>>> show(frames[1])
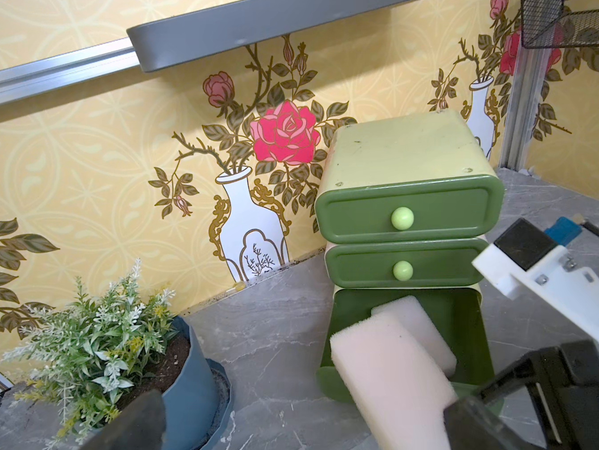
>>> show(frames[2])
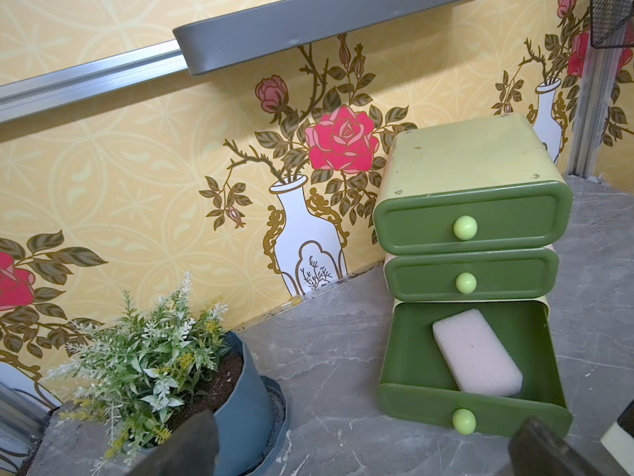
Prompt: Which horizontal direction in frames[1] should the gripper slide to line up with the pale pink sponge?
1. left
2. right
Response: 2

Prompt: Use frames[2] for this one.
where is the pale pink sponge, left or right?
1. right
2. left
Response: 1

